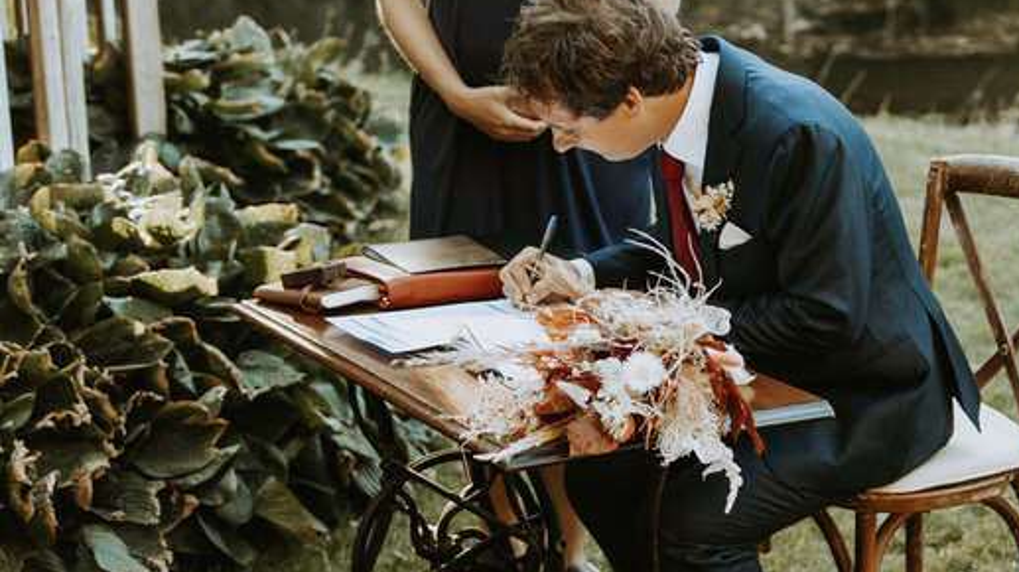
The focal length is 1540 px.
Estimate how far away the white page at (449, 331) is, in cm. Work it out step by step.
Opposite edges: (340, 330), (537, 318)
Real size ≈ 31.6 cm
Apparent size = √((537 - 340)² + (330 - 318)²) = 197 px
Distance = focal length × real size / apparent size = 1540 × 31.6 / 197 = 247.0 cm
